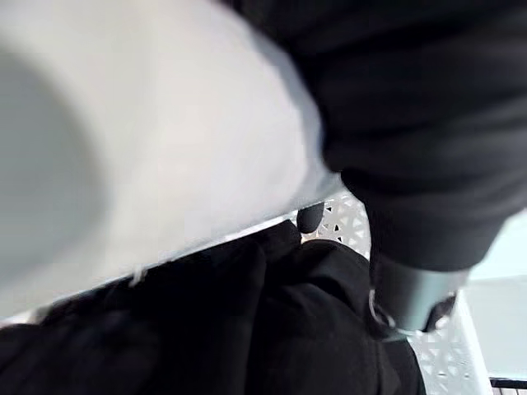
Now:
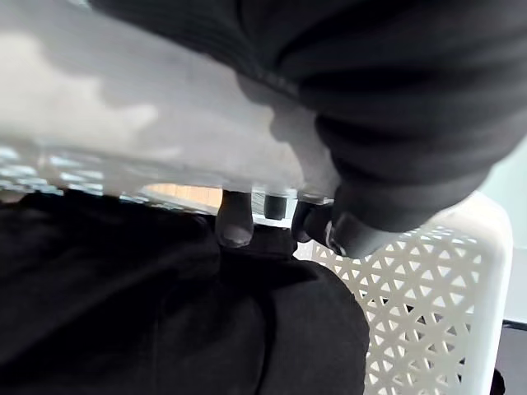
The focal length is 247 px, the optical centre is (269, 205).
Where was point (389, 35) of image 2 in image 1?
on the gripper
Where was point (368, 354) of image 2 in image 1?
out of view
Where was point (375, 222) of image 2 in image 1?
on the gripper
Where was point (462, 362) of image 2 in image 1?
out of view
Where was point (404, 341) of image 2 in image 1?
out of view
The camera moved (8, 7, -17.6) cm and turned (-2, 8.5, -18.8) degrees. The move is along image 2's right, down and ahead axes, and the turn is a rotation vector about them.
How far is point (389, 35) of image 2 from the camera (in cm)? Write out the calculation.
Match in image 1: it moves with the camera, so can't triangulate
Depth by eye ≈ 3.7 cm
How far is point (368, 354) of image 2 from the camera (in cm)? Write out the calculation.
Match in image 1: out of view, so can't triangulate
Depth by eye ≈ 19.2 cm
